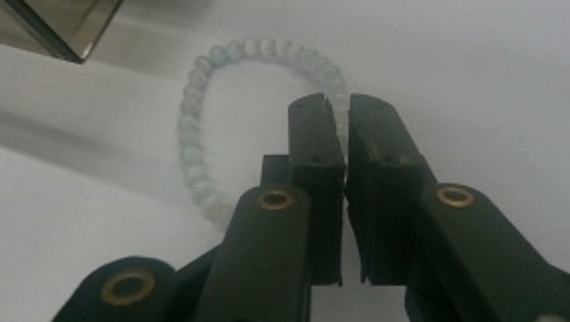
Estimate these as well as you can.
The range from the camera to the point at x=544, y=21 is 14.0 centimeters.
From the lens, the point at x=212, y=93 is about 14.0 centimeters away.
The camera is separated from the point at x=69, y=127 by 14.0 centimeters.
The estimated depth of the point at x=246, y=170 from the camera is 12.8 centimeters.
The depth of the point at x=37, y=284 is 12.0 centimeters.
The point at x=502, y=180 and the point at x=212, y=93 are 9.0 centimeters apart.
Seen from the camera, the point at x=502, y=180 lies at a depth of 11.8 centimeters.
